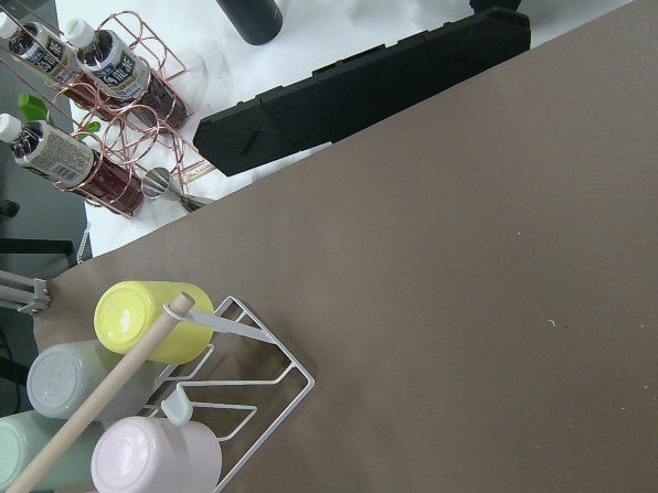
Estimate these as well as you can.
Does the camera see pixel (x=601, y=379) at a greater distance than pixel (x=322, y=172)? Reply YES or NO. NO
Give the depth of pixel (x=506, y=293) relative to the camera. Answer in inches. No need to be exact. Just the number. 18
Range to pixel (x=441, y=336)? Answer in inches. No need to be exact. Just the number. 19
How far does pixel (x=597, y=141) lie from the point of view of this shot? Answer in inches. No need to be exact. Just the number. 19
